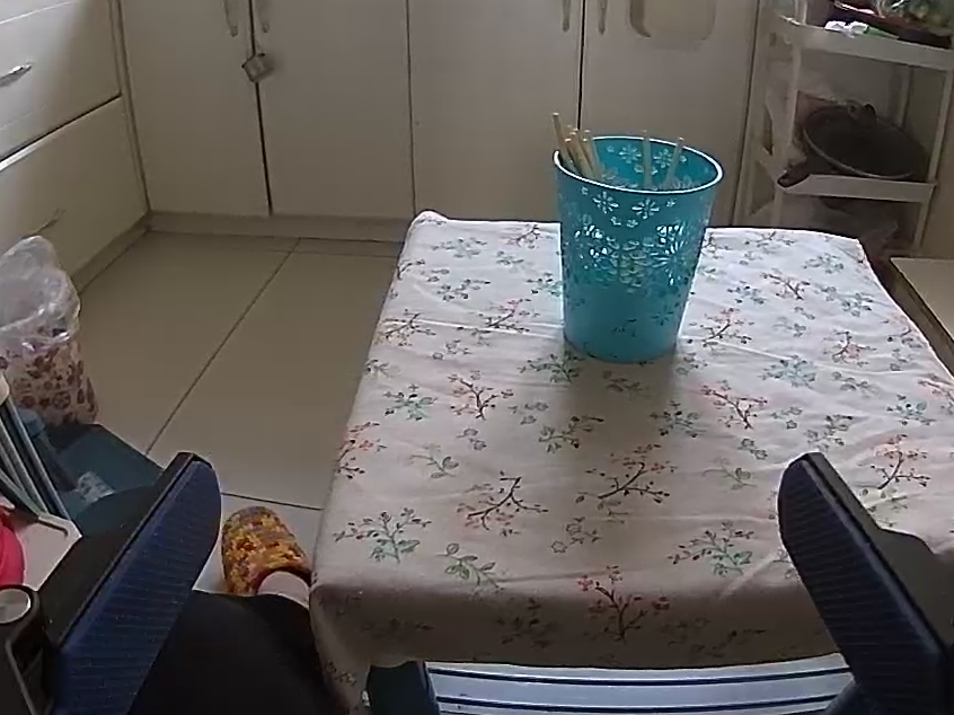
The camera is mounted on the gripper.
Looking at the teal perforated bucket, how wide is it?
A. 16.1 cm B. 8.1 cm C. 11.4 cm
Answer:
C.
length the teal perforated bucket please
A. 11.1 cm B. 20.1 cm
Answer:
B.
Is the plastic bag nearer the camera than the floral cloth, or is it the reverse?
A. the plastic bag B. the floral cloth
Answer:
B.
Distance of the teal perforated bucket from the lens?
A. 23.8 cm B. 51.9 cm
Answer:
B.
